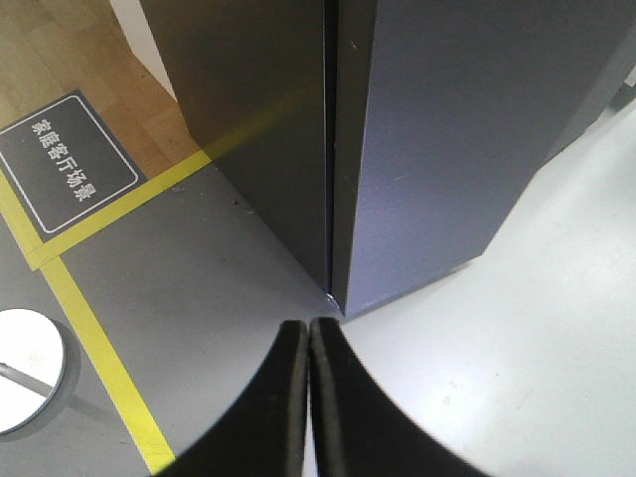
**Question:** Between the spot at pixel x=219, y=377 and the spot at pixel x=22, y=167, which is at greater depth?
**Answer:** the spot at pixel x=22, y=167

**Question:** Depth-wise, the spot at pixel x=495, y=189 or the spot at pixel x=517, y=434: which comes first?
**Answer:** the spot at pixel x=495, y=189

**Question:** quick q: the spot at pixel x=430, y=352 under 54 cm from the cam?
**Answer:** no

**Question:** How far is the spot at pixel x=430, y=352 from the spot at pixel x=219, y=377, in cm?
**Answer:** 47.3 cm

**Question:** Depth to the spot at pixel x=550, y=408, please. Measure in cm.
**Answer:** 101.5 cm

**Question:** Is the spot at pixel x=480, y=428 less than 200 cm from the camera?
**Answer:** yes

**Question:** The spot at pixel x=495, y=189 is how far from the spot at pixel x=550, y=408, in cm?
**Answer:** 49.7 cm

